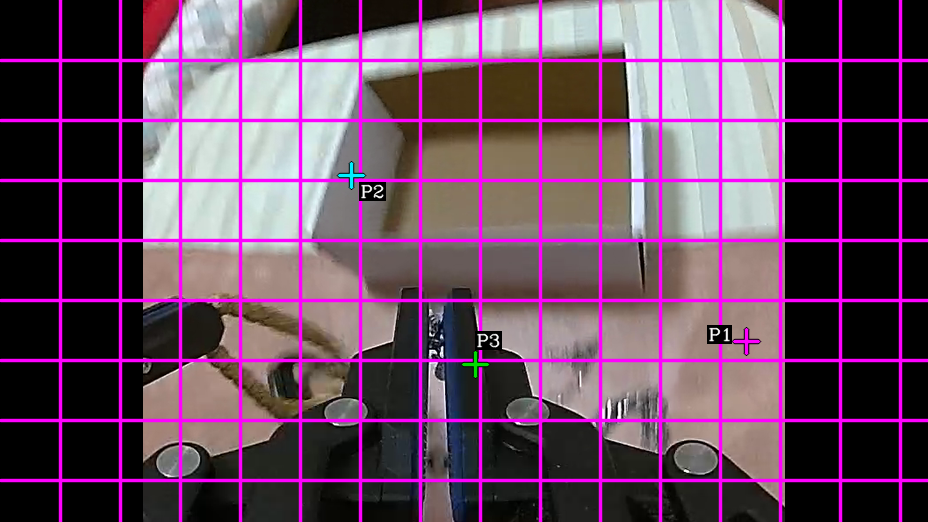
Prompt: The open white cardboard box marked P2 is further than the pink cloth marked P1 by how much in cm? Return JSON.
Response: {"estimate_cm": 8.1}

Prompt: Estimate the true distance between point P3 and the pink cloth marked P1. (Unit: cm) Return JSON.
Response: {"estimate_cm": 22.5}

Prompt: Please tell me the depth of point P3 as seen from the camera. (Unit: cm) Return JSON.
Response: {"estimate_cm": 9.8}

